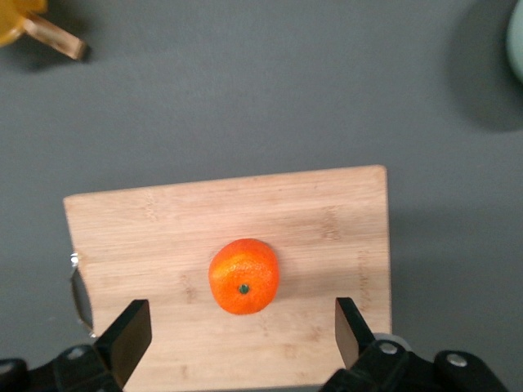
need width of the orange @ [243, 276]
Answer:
2.6in wide.
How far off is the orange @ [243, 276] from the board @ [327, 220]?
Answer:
I get 4.0in.
